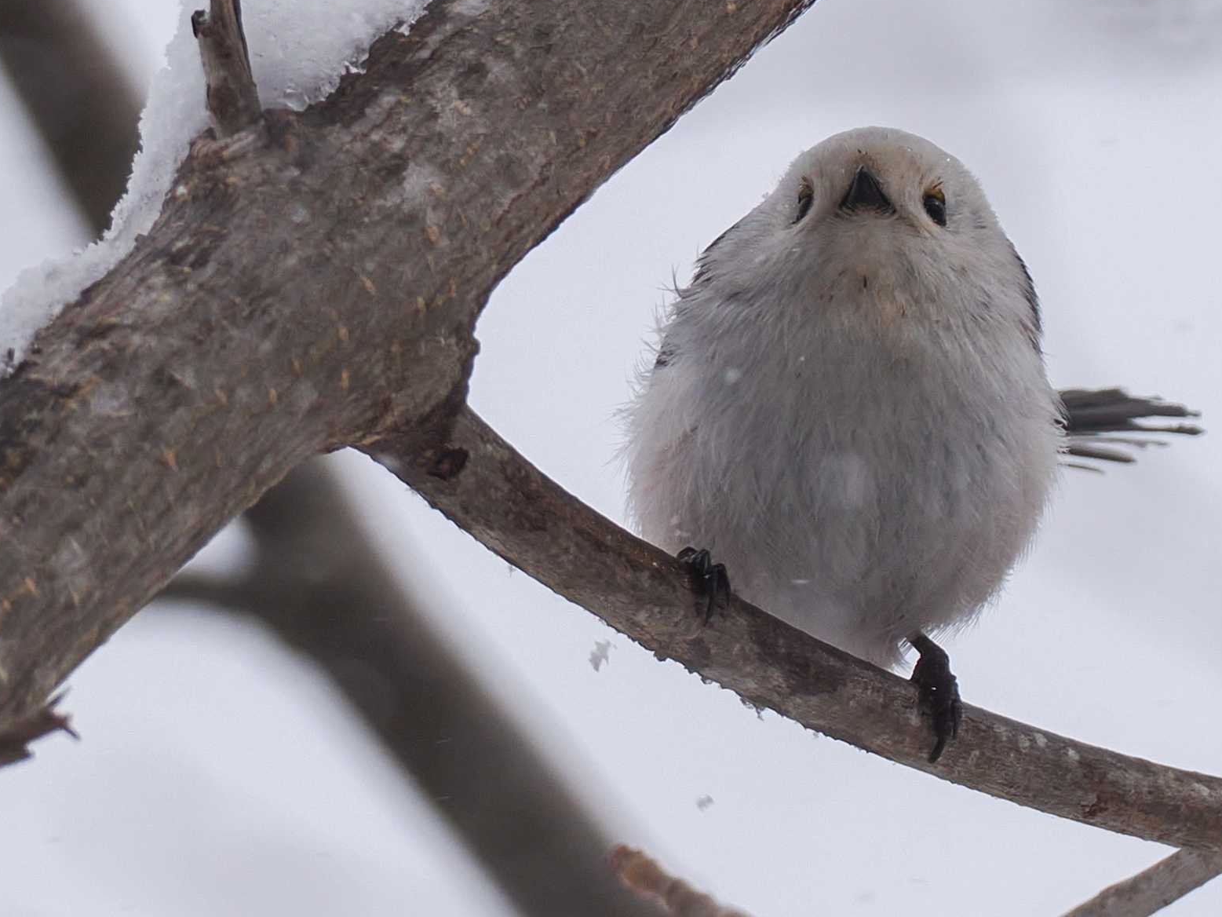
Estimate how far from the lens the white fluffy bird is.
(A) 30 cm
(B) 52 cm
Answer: A
